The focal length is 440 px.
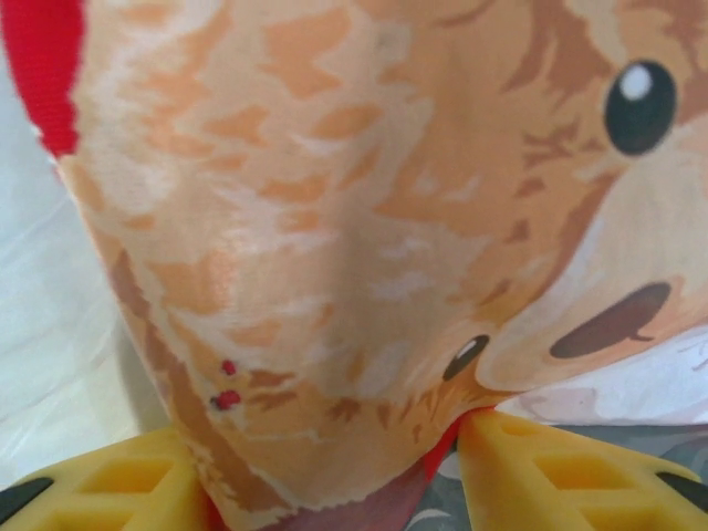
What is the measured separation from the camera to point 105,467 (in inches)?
2.67

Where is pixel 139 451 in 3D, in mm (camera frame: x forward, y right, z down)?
(72, -35, 31)

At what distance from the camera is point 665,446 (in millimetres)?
177

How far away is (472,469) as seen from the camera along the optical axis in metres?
0.082

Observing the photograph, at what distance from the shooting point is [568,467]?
71 mm

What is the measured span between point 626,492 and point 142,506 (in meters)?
0.066

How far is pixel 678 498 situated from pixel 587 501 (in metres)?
0.012

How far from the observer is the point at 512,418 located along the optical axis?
82 millimetres

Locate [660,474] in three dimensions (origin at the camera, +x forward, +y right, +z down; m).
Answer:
(0.063, 0.046, 0.030)

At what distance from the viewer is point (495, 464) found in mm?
72

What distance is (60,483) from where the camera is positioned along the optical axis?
0.062 meters

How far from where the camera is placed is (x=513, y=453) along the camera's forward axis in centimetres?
6.9

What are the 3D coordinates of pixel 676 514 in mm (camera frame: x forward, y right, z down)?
(54, 41, 31)

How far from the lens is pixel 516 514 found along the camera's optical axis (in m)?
0.064
